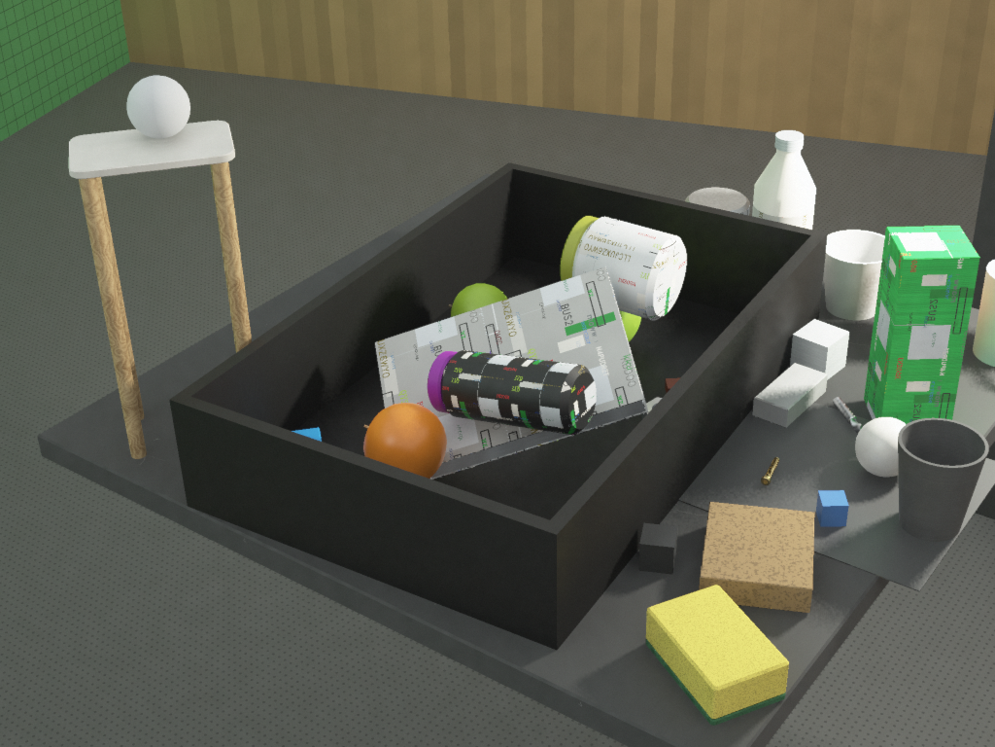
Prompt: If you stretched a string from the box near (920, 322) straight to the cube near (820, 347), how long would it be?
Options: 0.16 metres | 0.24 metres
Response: 0.16 metres

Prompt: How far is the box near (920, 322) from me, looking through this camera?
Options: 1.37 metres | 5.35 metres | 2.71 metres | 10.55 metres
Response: 1.37 metres

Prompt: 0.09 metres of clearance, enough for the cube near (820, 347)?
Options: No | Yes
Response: Yes

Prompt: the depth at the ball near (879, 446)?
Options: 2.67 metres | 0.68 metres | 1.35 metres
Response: 1.35 metres

